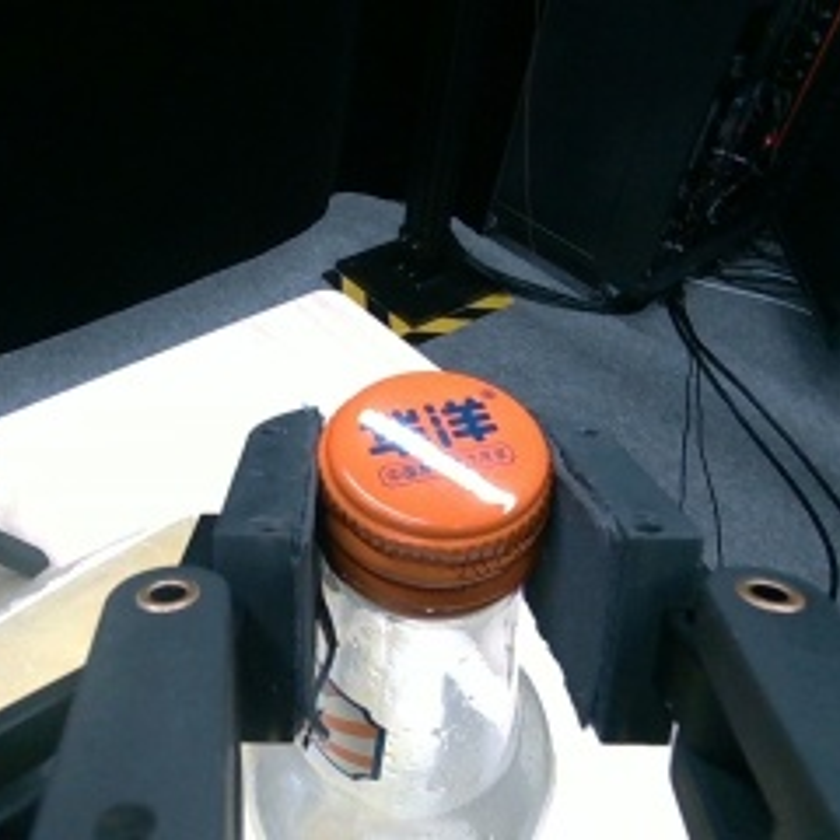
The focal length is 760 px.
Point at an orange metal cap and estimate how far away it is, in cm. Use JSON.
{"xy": [435, 460], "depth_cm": 8.7}
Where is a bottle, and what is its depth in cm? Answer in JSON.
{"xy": [421, 757], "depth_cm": 10.0}
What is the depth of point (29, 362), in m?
1.505
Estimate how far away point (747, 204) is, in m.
2.014
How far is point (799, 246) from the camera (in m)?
1.894
